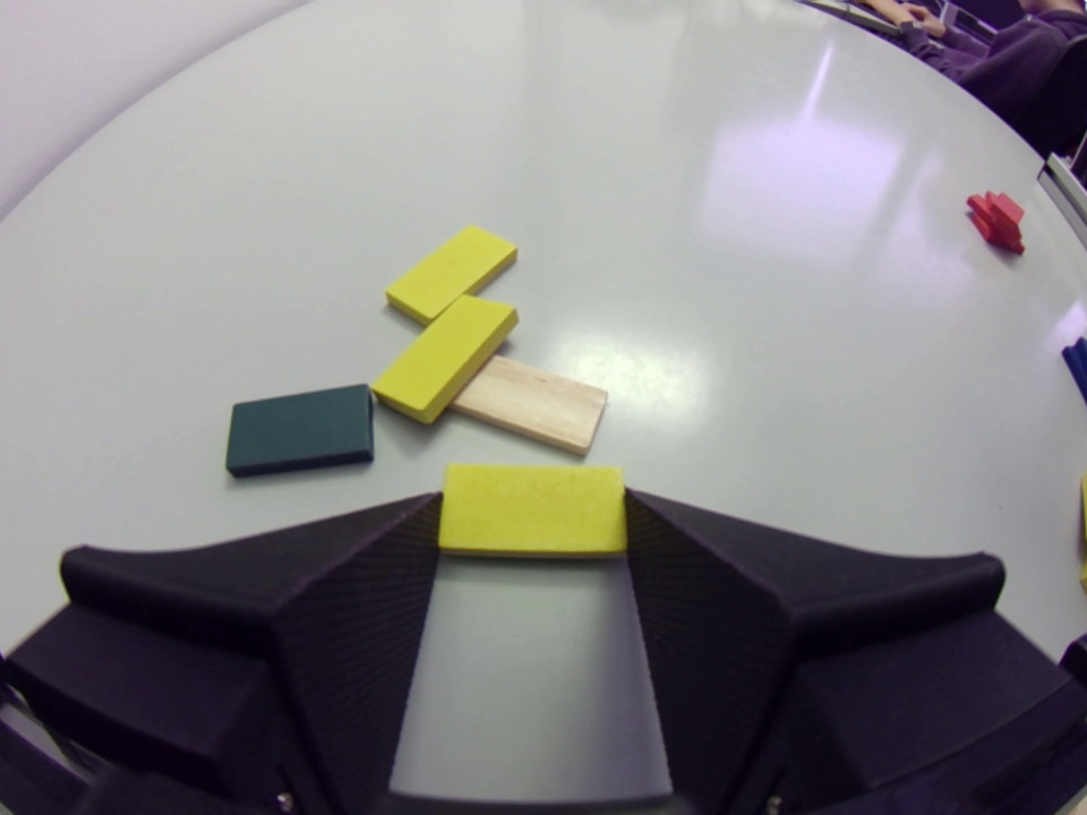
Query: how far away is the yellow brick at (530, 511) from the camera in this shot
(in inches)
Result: Approximately 5.6 in.
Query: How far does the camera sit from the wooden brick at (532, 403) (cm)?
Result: The depth is 13.3 cm.
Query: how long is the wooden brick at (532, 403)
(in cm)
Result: It's 3.5 cm long.
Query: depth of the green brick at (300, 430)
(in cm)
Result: Its depth is about 12.5 cm.
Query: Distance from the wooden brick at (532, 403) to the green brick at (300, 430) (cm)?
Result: Straight line: 6.2 cm.
